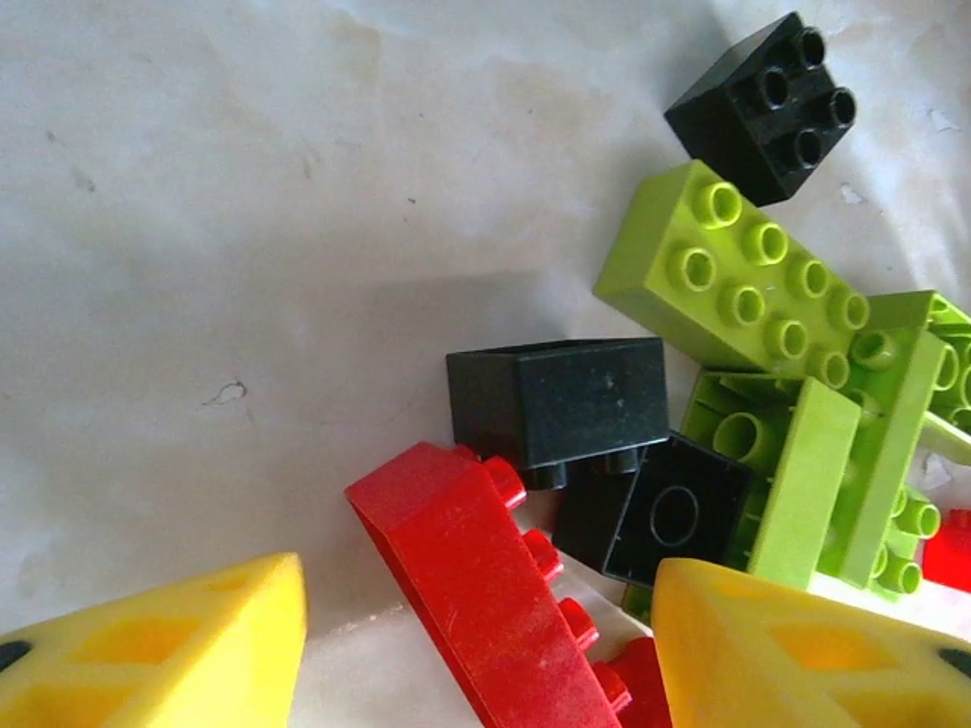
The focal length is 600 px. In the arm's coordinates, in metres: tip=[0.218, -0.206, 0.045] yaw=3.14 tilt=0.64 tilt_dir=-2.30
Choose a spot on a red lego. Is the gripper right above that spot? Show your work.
Red lego: at (440, 531)
Going straight down, the gripper lands at: (476, 584)
Error right in the image ≈ -0.006 m
Error up in the image ≈ 0.009 m
Image right, in the arm's axes = (cos(yaw), sin(yaw)) = (cos(3.14), sin(3.14)) = (-1.000, 0.002)
Image up, in the arm's axes = (-sin(yaw), cos(yaw)) = (-0.002, -1.000)
Move = error right * image right + error up * image up = -0.006 * (-1.000, 0.002) + 0.009 * (-0.002, -1.000) = (0.006, -0.009) m
Goal = tip + move = (0.218, -0.206) + (0.006, -0.009) = (0.224, -0.215) m
Length of the move = sqrt(0.006^2 + (-0.009)^2) = 0.011 m
Lined up (within 0.02 m)? 0.011 < 0.02, so yes
